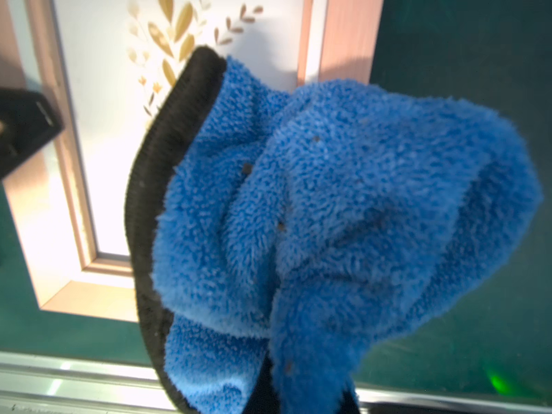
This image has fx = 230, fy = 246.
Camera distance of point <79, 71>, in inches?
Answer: It's about 4.1 inches away.
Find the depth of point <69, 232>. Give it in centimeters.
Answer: Point <69, 232> sits about 12.5 centimeters away.
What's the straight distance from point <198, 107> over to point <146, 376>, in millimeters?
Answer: Around 183 millimeters, point to point.
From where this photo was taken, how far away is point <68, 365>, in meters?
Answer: Its depth is about 0.177 meters.
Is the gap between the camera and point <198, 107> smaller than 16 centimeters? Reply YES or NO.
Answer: YES.
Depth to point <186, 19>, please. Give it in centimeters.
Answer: I'd estimate 9.3 centimeters.
